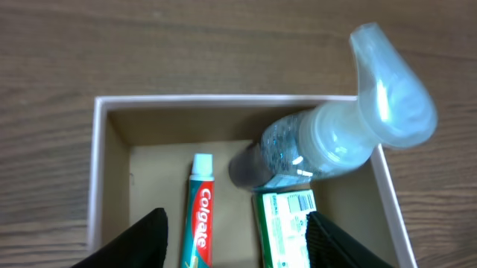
**how far is the container at pixel (x=153, y=129) away from the gripper tips
(in cm)**
12.4 cm

**how far is the toothpaste tube at pixel (x=197, y=235) away from the gripper tips
(in cm)**
11.6 cm

